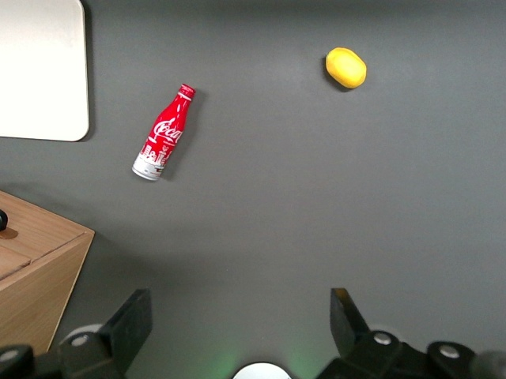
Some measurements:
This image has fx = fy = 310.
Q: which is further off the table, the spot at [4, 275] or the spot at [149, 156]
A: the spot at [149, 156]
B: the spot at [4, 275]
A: B
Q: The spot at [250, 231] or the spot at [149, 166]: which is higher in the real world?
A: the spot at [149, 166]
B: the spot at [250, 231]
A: A
